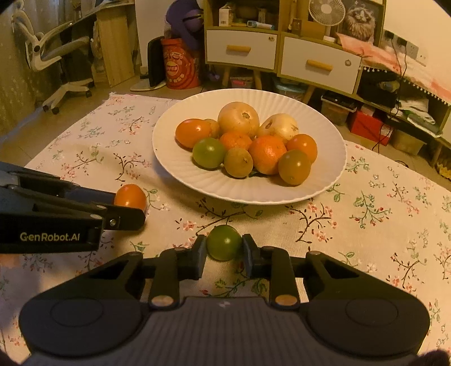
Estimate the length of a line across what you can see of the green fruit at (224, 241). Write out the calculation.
True size ≈ 2.8 cm
Edges: (224, 224), (224, 261)
Apparent size = 261 - 224 = 37 px
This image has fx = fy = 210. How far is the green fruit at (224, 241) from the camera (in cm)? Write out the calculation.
Distance from the camera = focal length * true size / apparent size = 210 * 2.8 / 37 = 15.9 cm
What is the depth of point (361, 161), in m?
0.238
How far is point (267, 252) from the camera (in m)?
0.100
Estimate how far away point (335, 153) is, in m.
0.195
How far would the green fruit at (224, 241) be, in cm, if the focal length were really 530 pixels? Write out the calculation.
Distance from the camera = focal length * true size / apparent size = 530 * 2.8 / 37 = 40.1 cm
